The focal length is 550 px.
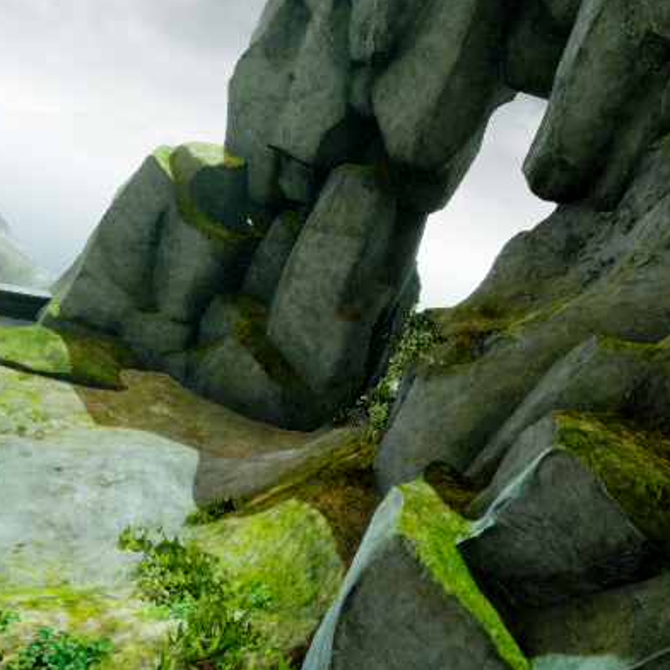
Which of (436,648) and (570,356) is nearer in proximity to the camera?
(436,648)

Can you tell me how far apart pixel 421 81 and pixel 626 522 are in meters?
12.0

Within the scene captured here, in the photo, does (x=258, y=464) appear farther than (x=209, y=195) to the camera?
No

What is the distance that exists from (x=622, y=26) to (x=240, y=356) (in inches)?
389

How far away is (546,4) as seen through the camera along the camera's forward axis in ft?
36.3

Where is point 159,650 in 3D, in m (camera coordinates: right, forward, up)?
(-1.72, 4.91, -3.08)

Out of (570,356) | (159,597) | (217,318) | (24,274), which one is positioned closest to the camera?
(570,356)

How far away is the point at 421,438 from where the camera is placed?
6.85 meters

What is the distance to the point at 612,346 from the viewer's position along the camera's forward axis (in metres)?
5.00

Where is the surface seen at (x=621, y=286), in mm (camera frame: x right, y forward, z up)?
(3136, 6340, 487)

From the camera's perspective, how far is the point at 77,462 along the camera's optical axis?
30.6 feet

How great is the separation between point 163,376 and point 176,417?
2566mm

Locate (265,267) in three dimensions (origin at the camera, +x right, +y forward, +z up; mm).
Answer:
(-2073, 16258, 1868)

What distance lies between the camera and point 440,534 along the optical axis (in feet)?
13.3

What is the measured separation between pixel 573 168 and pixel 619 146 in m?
0.61

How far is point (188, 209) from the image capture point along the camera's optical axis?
1592 centimetres

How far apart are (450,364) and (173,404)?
7889 millimetres

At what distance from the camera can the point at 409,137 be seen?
44.1 feet

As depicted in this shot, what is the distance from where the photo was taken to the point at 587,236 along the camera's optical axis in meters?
8.46

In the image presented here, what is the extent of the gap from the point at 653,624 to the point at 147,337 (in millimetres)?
14747

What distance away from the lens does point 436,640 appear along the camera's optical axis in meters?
3.44

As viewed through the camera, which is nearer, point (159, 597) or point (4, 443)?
point (159, 597)

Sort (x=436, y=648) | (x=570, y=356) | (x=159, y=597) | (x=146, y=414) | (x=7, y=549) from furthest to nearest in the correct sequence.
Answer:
(x=146, y=414) → (x=7, y=549) → (x=159, y=597) → (x=570, y=356) → (x=436, y=648)
